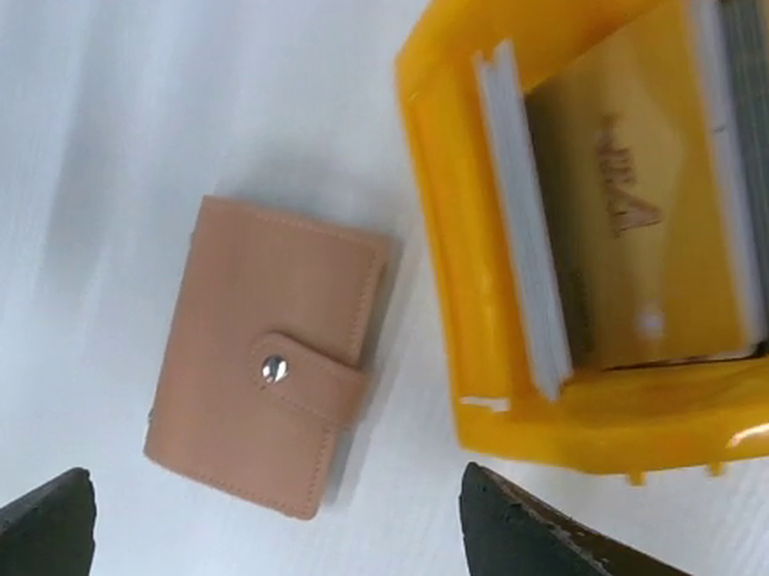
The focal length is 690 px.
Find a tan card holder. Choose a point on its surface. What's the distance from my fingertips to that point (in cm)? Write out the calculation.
Where the fingertips would meet: pixel (279, 482), depth ≈ 14.9 cm
Tan card holder: pixel (264, 381), depth ≈ 24.8 cm
Ahead = object depth − fingertip depth = 24.8 − 14.9 = 9.9 cm
Right of the fingertips ≈ -0.8 cm
Down from the fingertips ≈ -2.3 cm
Total distance = √(ahead² + right² + down²) = √(9.9² + (-0.8)² + (-2.3)²) = 10.2 cm
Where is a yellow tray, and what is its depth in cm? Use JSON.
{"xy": [711, 413], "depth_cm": 13.5}
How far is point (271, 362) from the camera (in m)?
0.245
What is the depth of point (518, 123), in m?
0.165
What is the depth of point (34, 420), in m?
0.329
